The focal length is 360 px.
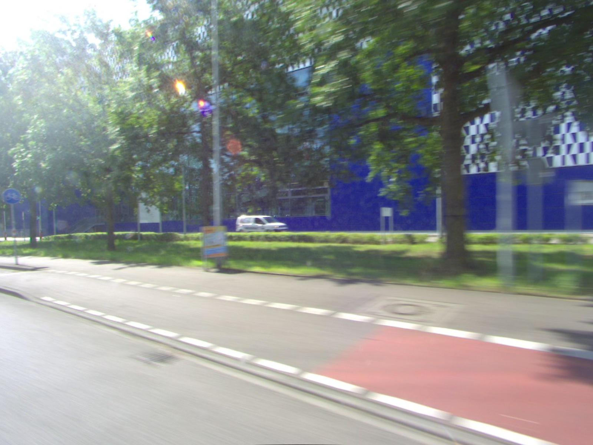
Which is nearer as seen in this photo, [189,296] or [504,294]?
[504,294]

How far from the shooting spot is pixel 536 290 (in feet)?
21.0

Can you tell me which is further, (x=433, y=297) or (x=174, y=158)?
(x=174, y=158)

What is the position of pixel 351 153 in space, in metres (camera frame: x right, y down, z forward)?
(2.33, -2.81, 15.55)

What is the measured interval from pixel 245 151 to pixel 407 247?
9157 millimetres

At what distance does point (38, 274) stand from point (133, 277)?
3.73 m

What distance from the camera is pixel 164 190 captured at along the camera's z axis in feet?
79.9

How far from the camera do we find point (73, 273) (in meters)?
11.2

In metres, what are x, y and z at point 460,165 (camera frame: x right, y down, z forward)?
(4.05, -1.36, 9.02)

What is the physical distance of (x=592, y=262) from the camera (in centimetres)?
1187

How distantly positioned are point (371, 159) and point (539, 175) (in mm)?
8786

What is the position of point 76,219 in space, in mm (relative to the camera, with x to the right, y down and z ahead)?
(-34977, -494, 58045)

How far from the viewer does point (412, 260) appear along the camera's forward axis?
44.5ft

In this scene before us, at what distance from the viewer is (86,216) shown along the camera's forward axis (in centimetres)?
5927

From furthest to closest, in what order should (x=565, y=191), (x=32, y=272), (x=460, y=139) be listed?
(x=565, y=191) > (x=32, y=272) > (x=460, y=139)

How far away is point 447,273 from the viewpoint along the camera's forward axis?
352 inches

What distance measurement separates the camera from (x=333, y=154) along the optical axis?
15.5 meters

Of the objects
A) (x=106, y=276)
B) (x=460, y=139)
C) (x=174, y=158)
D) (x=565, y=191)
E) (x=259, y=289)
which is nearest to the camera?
(x=259, y=289)

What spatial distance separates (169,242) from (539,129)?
24627mm

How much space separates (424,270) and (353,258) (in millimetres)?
5458

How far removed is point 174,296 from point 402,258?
984 cm

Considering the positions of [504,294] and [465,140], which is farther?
[465,140]

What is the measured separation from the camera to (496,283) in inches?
282
